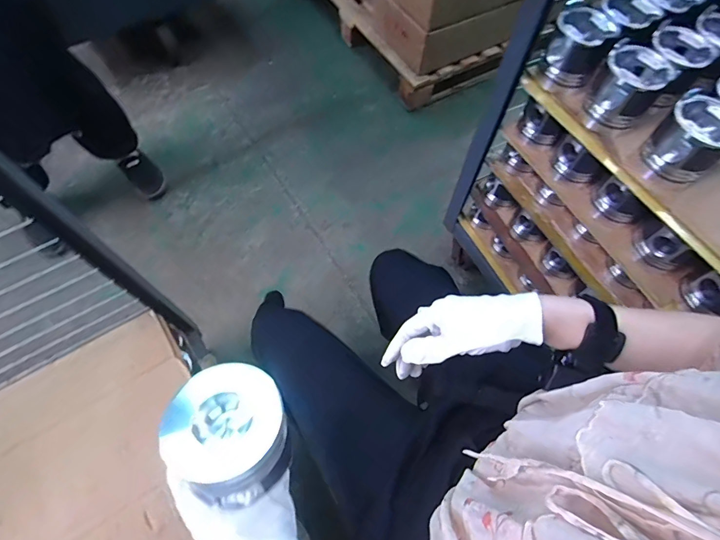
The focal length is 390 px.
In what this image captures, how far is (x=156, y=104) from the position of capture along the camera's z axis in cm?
164.1

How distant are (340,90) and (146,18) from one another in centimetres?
78.1

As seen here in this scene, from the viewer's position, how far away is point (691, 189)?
1.930ft

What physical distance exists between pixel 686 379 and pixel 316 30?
180.8 centimetres

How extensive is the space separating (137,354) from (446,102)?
147.9cm

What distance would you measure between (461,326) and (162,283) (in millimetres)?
1060

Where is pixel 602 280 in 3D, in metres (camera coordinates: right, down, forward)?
(0.506, 0.023, 0.792)

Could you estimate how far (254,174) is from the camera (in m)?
1.45

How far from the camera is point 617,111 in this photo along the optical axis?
604mm

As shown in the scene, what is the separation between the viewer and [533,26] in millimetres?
635

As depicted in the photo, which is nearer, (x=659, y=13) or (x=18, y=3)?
(x=659, y=13)

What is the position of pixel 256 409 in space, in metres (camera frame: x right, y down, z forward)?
(-0.096, 0.128, 0.358)

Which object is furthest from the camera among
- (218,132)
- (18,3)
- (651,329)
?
(218,132)

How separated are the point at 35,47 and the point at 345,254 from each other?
34.51 inches

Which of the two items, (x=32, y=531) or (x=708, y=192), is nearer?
(x=708, y=192)

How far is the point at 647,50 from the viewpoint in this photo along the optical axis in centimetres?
60.3

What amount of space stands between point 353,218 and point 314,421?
35.98 inches

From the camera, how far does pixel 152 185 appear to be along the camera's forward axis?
4.547 ft

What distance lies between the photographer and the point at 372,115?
1651 mm

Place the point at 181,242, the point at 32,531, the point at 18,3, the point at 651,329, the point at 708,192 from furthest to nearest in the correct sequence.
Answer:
1. the point at 181,242
2. the point at 18,3
3. the point at 32,531
4. the point at 708,192
5. the point at 651,329

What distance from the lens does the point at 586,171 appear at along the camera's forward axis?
27.65 inches

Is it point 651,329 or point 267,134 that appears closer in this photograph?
point 651,329

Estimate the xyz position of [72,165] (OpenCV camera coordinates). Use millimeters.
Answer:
(-978, -354, 1361)
